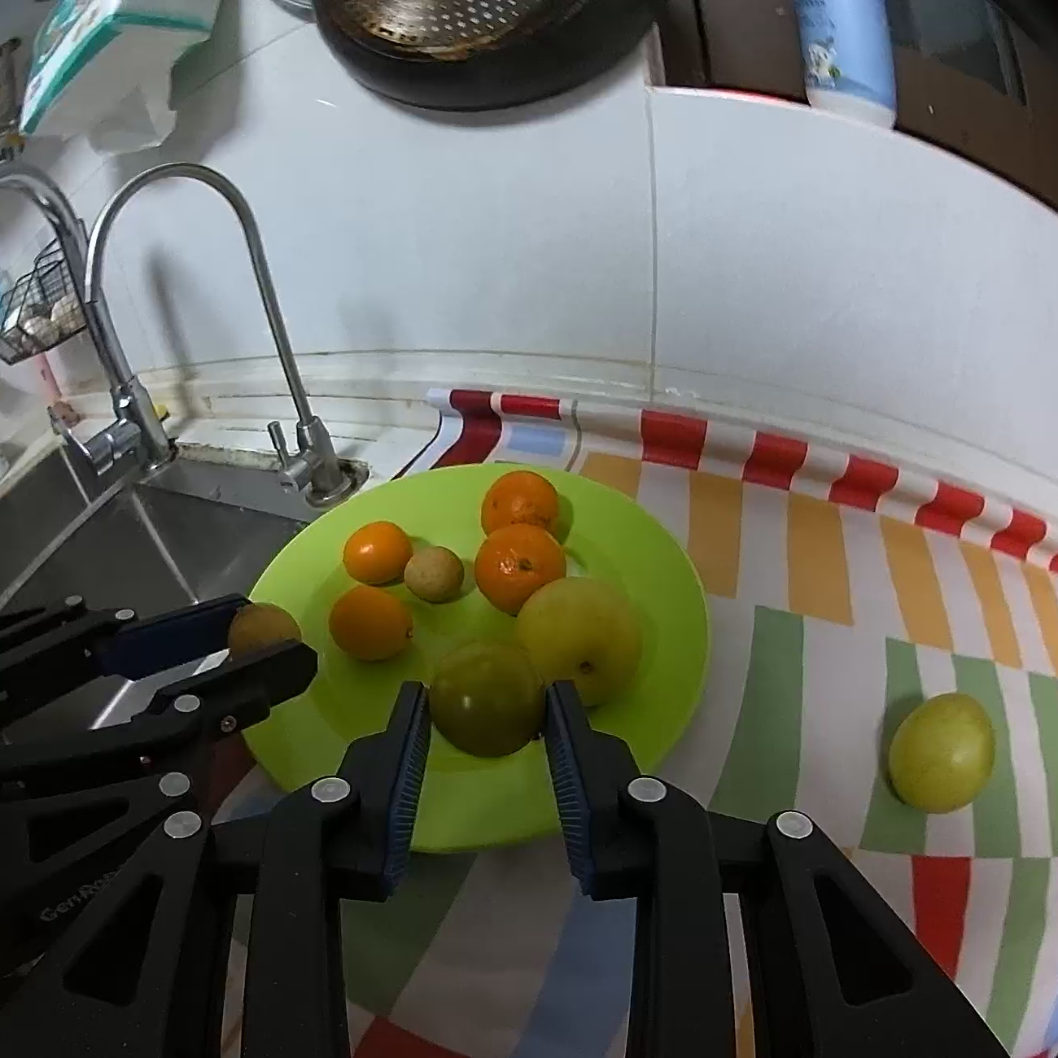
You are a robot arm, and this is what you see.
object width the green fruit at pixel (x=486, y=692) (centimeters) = 2.6
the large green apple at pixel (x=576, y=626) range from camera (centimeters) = 17.3
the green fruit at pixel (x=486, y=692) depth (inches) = 4.3
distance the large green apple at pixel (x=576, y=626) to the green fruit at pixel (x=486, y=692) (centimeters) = 7.2
